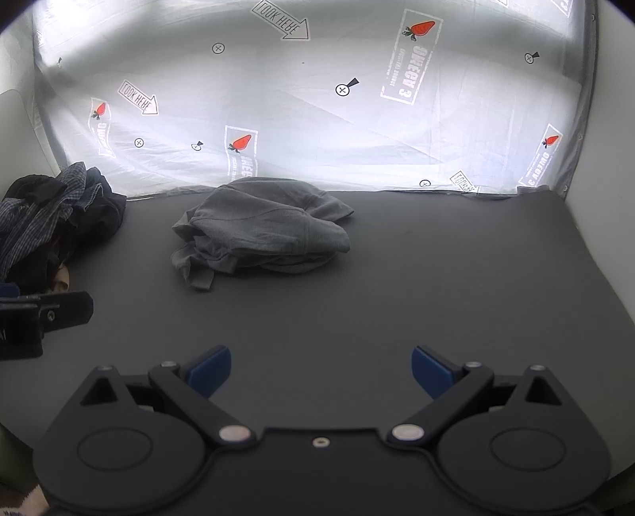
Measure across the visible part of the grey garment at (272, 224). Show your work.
Actual span ≈ 37.1 cm
Edges: (185, 241), (353, 210)
Apparent span = √((353 − 185)² + (241 − 210)²) = 171 px
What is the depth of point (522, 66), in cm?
45.0
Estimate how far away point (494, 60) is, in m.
0.450
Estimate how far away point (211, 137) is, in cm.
62.8
